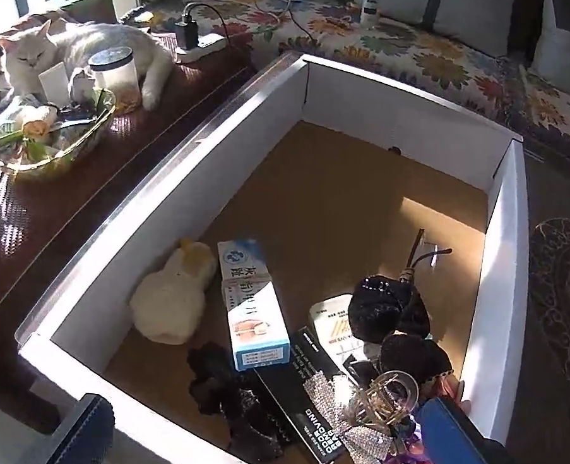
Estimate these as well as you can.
true distance pixel (495, 68) to pixel (486, 229)	0.891 metres
true distance pixel (228, 140) to pixel (382, 268)	0.203 metres
true distance pixel (434, 100) to pixel (565, 280)	0.290 metres
